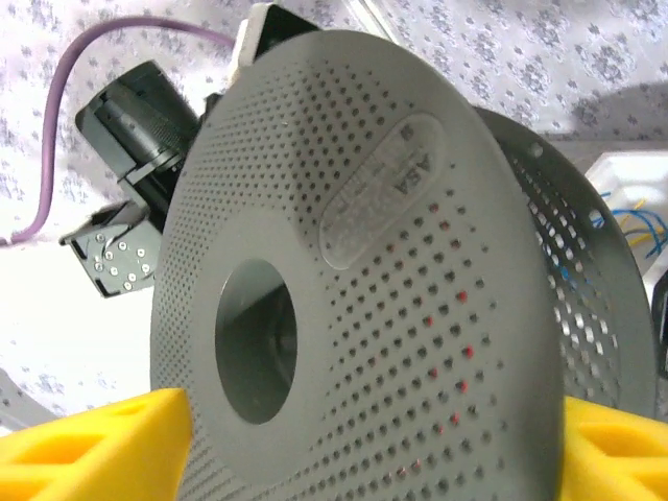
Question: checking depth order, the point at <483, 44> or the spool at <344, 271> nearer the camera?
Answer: The spool at <344, 271>

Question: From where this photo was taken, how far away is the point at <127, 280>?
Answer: Roughly 30.7 cm

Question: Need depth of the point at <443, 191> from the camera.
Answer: Roughly 8.1 cm

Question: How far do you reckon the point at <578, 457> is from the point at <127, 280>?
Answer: Roughly 31.3 cm

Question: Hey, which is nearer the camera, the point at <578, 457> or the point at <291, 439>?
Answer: The point at <578, 457>

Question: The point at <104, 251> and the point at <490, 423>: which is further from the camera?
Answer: The point at <104, 251>

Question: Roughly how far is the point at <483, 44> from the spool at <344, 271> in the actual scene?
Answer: Roughly 63.8 cm

